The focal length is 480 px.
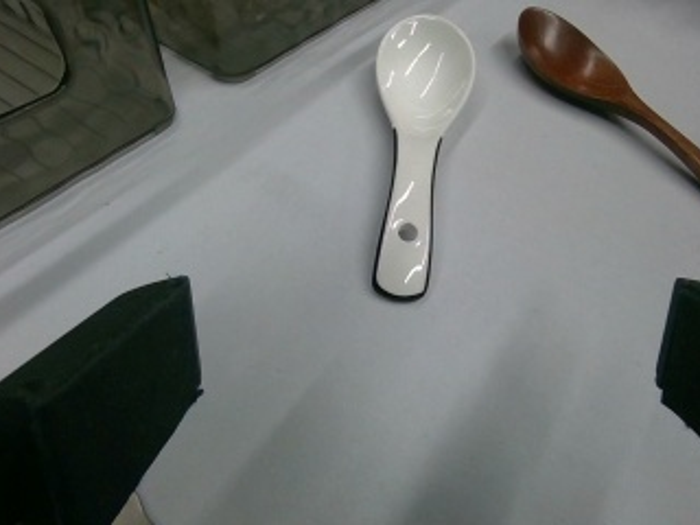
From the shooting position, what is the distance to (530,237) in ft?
0.545

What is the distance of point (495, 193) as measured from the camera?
0.178m

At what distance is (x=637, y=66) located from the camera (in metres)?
0.241

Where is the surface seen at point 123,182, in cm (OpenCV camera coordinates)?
(-7.8, -2.8, 17.0)

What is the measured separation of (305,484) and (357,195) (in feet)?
0.320

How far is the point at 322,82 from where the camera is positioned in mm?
211

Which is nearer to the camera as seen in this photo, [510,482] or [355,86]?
[510,482]

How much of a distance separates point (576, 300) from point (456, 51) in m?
0.119

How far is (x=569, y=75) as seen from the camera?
20.9 cm

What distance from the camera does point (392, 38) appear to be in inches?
7.97

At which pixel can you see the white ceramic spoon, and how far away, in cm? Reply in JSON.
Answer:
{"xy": [410, 165], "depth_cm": 16.4}

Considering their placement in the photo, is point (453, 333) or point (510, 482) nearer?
point (510, 482)

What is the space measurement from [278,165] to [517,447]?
12.4 cm

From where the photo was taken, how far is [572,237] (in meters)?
0.167

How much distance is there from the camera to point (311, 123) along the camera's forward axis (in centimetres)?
19.4

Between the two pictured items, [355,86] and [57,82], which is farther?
[355,86]

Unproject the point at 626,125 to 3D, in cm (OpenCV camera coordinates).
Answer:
(12.7, -6.3, 20.8)

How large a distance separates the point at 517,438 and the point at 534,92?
165mm
